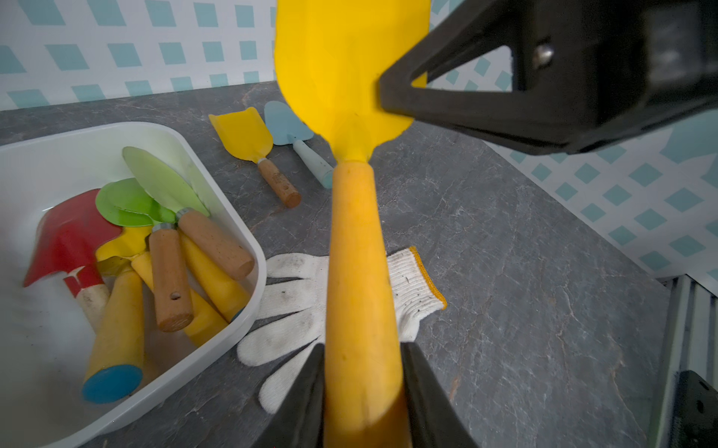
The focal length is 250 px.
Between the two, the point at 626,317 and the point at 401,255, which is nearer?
the point at 401,255

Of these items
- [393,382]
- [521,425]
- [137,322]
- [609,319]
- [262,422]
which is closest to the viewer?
[393,382]

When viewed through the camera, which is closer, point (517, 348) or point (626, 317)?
point (517, 348)

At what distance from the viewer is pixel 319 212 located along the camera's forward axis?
32.7 cm

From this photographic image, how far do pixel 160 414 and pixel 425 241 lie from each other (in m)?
0.301

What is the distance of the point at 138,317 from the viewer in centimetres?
17.8

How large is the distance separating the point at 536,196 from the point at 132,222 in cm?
58.9

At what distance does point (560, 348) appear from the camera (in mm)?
293

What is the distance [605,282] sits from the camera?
378 millimetres

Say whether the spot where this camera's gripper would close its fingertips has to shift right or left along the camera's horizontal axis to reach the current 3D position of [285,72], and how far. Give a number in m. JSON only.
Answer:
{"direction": "left", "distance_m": 0.033}

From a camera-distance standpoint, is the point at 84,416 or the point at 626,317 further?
the point at 626,317

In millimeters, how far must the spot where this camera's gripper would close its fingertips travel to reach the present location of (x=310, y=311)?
161

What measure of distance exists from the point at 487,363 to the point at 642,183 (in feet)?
1.467

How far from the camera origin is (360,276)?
0.086 m

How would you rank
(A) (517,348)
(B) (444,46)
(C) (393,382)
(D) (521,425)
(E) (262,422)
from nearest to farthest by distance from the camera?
1. (C) (393,382)
2. (B) (444,46)
3. (E) (262,422)
4. (D) (521,425)
5. (A) (517,348)

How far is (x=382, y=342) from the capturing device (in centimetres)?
7.6

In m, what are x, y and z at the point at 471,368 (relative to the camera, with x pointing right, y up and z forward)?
(0.111, -0.145, 0.255)

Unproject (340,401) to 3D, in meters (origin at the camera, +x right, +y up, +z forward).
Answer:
(-0.006, -0.048, 0.069)

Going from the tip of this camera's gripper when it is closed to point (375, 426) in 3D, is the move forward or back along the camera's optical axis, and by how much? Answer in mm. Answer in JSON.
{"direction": "back", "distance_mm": 31}

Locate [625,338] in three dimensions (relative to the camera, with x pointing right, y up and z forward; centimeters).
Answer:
(34.0, -14.8, 32.4)

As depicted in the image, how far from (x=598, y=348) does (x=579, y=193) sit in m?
0.326

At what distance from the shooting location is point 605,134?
0.083 metres

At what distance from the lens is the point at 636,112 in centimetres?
7.1

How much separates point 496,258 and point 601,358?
0.151 m

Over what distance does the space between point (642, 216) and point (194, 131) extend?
2.500 ft

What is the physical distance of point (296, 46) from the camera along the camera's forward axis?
0.104m

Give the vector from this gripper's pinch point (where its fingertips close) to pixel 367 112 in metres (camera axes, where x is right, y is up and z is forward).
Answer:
(0.002, 0.094, 0.016)
